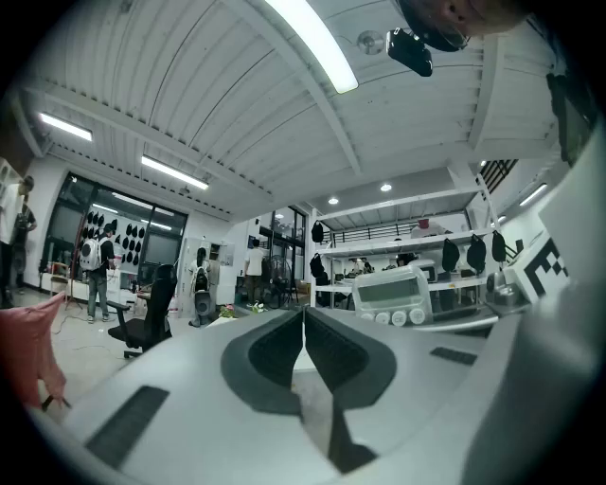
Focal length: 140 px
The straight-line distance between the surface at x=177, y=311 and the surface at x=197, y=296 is 0.83 m.
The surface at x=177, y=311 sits 2.29 m from the camera.
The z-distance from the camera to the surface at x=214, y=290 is 3.09 m.
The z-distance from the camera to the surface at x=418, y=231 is 1.70 m.
